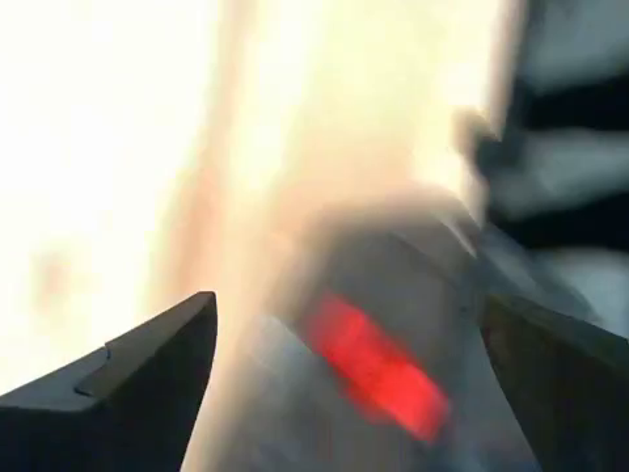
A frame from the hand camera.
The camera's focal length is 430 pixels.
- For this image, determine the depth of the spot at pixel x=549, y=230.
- 301 mm
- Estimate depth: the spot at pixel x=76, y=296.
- 205 mm
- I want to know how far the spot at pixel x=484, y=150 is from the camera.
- 282 mm
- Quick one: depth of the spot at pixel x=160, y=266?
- 218 mm
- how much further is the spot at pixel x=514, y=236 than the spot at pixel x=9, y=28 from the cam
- 110 mm
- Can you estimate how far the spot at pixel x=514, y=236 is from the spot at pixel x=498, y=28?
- 138 mm
